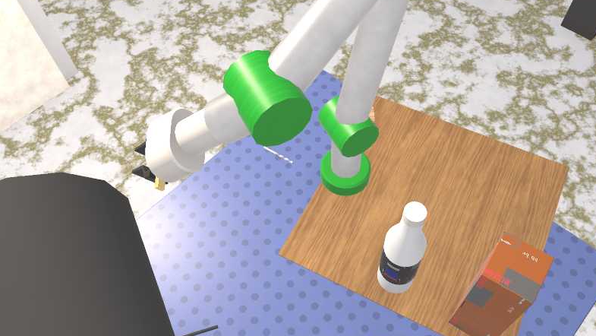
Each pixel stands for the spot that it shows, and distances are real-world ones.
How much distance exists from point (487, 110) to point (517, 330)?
4.736 ft

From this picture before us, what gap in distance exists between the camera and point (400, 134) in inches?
40.50

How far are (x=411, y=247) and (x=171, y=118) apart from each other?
367 mm

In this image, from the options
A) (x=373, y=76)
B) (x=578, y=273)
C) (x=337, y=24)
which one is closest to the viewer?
(x=337, y=24)

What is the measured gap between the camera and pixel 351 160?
0.89 m

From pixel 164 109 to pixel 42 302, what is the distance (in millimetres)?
2044

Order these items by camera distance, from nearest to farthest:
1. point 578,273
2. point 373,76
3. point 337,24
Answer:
point 337,24 → point 373,76 → point 578,273

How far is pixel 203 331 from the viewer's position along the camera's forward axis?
83.1 centimetres

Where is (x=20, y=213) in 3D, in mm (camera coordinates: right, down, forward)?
(-122, 20, 228)

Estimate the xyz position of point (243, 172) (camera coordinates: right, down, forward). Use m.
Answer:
(-0.105, 0.009, 0.997)

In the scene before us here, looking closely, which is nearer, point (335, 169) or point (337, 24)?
point (337, 24)

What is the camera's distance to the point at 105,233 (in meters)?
0.24

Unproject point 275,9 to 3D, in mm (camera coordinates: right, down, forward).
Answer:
(-106, -761, 2486)

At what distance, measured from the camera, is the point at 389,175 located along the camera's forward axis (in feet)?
3.21

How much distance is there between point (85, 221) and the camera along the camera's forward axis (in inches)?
9.44

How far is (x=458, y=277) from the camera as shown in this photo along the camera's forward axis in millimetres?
864

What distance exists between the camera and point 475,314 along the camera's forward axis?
74.3cm

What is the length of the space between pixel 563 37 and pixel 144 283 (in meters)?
2.50

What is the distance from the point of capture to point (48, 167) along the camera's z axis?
2041 millimetres

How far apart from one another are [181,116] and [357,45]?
0.851ft

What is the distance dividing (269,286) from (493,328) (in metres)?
0.35
